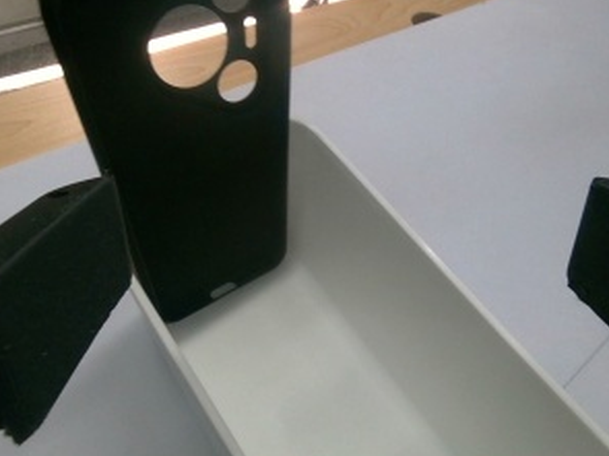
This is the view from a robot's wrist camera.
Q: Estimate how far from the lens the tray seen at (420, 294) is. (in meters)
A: 0.176
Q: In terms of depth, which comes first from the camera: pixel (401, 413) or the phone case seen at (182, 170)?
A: phone case seen at (182, 170)
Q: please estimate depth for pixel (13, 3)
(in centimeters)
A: 150.7
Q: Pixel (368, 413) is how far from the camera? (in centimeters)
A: 21.5
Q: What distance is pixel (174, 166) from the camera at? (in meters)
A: 0.173
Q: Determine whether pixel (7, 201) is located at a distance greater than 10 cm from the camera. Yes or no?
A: yes
